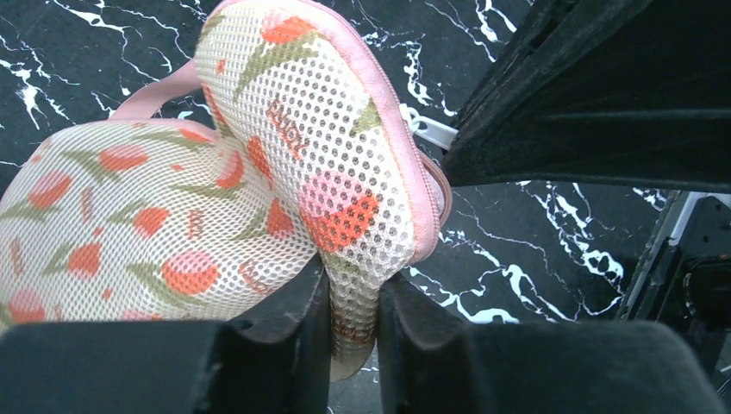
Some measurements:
Q1. Does the end effector have to travel left to line up with the bag at column 168, row 215?
A: No
B: Yes
A1. B

Q2. How far must I push the gripper forward so the fingertips line up with the bag at column 168, row 215 (centimetres)? Round it.
A2. 1 cm

